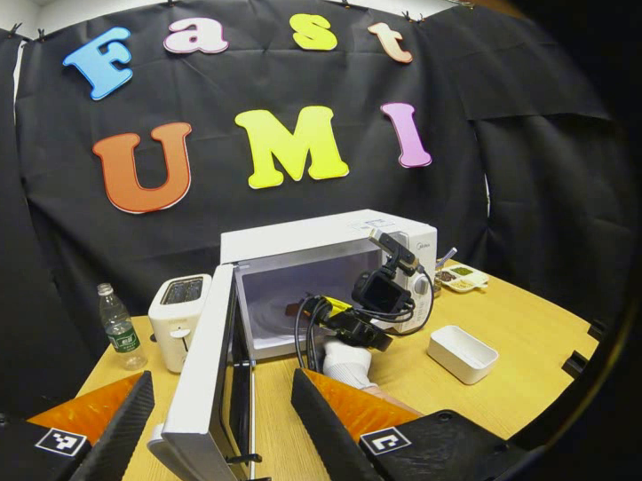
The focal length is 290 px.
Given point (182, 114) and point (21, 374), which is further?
point (182, 114)

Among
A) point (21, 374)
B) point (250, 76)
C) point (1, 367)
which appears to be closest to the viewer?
point (1, 367)

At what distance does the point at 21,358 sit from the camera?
35.4cm

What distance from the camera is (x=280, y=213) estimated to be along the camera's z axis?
87.0cm

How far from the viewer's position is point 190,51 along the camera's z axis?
0.672 meters

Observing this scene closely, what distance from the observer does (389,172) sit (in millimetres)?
1011

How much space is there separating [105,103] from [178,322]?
0.774 meters

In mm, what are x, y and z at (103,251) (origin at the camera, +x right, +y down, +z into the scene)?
(-600, 31, 620)

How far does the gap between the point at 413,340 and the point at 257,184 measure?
2.109 feet

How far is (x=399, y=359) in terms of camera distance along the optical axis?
1.562 ft

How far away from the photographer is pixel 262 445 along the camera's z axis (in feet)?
0.945

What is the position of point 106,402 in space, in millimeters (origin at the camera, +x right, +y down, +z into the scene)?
(-86, 83, 77)

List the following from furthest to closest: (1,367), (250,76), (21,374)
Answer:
1. (250,76)
2. (21,374)
3. (1,367)

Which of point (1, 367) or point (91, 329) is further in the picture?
point (91, 329)

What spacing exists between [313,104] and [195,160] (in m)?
0.467

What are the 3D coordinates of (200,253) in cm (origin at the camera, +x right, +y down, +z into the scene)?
(-34.8, 4.2, 76.5)

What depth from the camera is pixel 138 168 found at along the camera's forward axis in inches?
25.90

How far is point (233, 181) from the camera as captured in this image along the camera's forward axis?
2.611ft

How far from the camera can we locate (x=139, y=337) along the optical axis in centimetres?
53.4

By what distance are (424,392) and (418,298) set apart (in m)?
0.203

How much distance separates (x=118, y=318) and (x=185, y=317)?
0.445 feet

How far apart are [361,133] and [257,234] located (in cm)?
63.8
